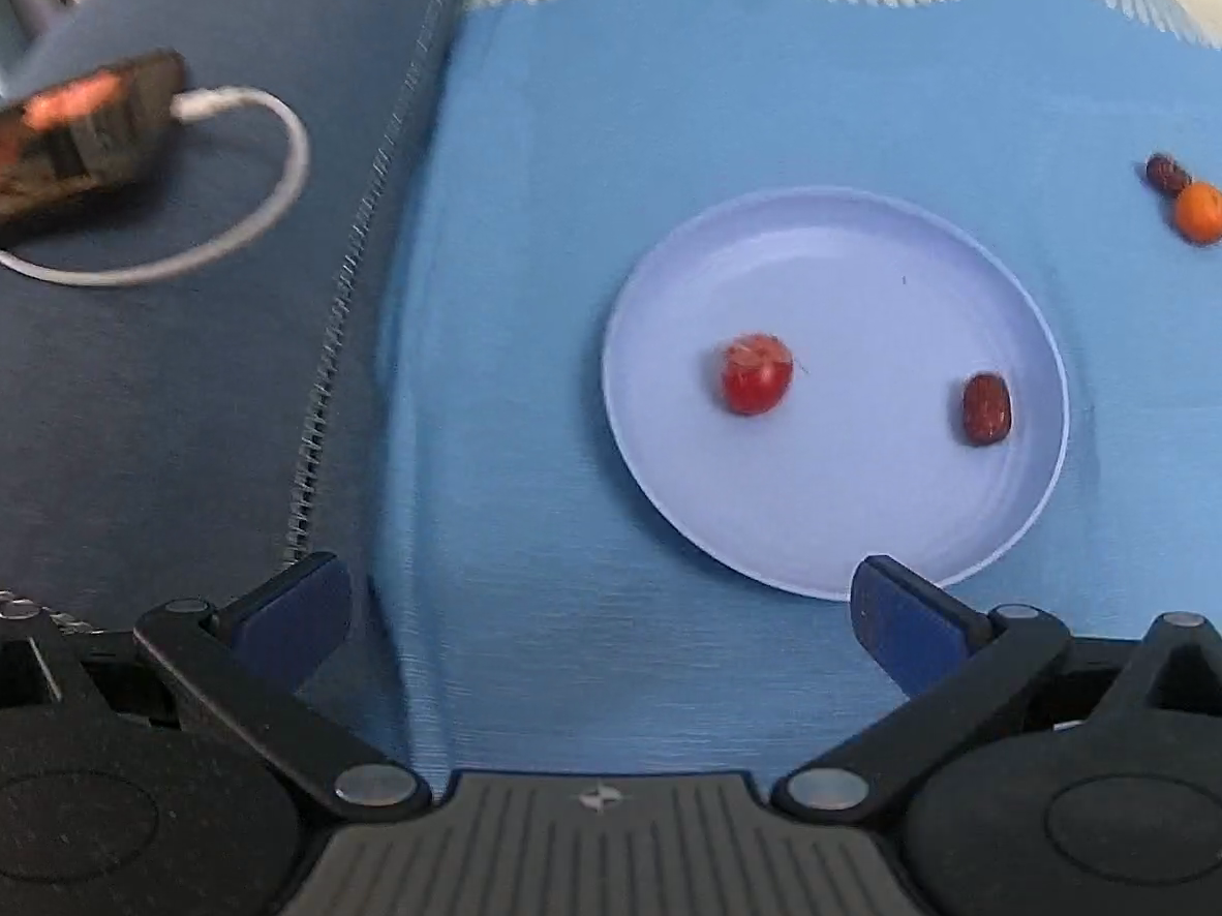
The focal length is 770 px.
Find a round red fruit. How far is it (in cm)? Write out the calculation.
Position in the image: (756, 373)
Endpoints: (754, 333), (754, 418)
Apparent size = 418 − 333 = 85 px
Actual size ≈ 3.5 cm
Distance = focal length × actual size ÷ apparent size = 770 × 3.5 ÷ 85 = 31.7 cm
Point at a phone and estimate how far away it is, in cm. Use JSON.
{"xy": [20, 161], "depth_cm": 20.9}
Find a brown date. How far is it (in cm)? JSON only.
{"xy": [986, 409], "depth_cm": 29.9}
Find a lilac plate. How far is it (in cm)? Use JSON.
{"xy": [857, 296], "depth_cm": 35.1}
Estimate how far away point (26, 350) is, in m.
0.19
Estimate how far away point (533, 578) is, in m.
0.29
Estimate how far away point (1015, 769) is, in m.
0.06
